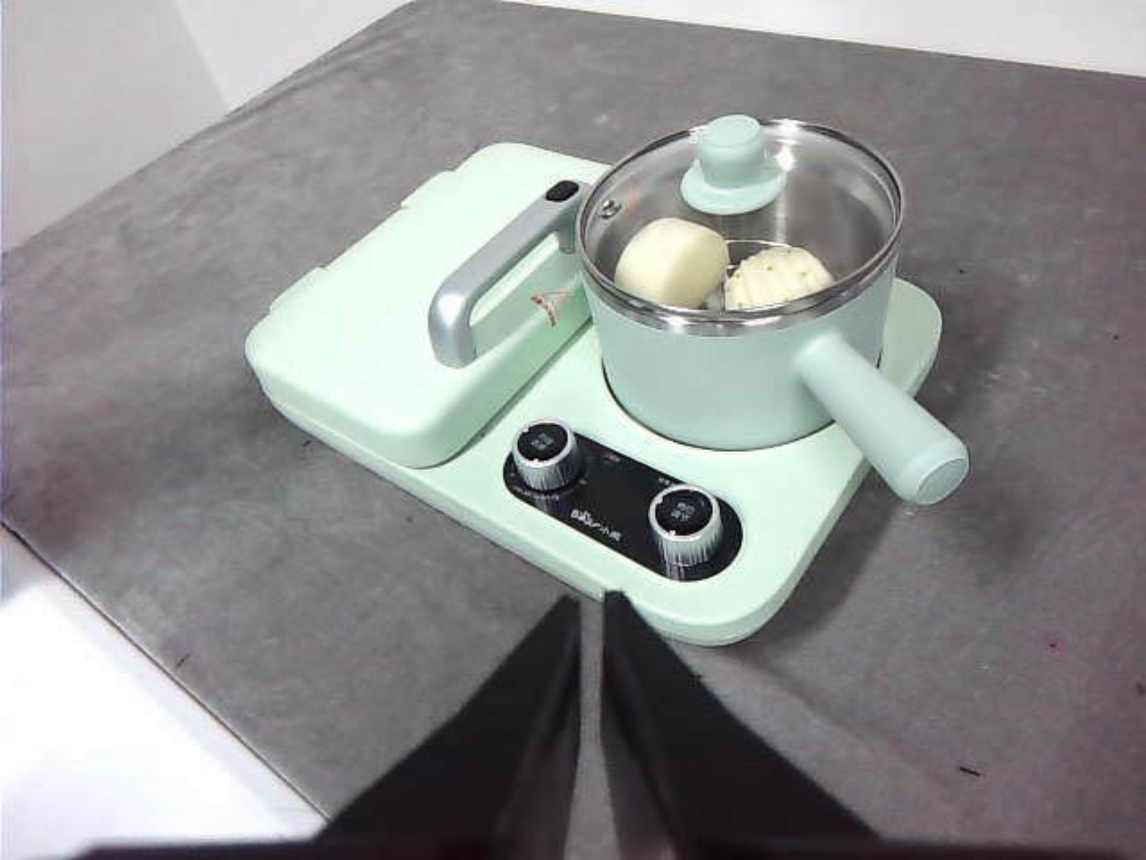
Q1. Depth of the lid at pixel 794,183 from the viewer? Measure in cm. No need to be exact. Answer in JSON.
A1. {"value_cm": 41}

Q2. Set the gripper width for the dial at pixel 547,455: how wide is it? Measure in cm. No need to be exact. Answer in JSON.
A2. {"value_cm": 3}

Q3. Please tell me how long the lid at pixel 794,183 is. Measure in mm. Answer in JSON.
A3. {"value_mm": 153}

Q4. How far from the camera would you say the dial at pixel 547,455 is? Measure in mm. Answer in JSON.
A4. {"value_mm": 406}

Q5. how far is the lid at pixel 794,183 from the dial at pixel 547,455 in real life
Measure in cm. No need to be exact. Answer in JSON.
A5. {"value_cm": 19}

